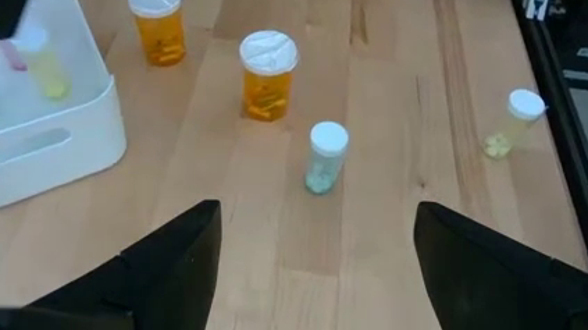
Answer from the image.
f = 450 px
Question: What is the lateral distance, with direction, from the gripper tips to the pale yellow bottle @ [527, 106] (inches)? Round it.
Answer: For the pale yellow bottle @ [527, 106]: 7 inches right.

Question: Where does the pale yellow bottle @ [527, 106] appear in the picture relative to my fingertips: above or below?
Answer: The pale yellow bottle @ [527, 106] appears above the fingertips in the picture.

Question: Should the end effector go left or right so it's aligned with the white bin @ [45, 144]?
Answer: Looks like left.

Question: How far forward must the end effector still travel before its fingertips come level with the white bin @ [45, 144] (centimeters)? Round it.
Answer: Still 19 centimeters.

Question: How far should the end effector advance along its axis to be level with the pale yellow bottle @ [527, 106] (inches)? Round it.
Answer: Looks like 9 inches.

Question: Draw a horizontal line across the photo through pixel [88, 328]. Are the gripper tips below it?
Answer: No.

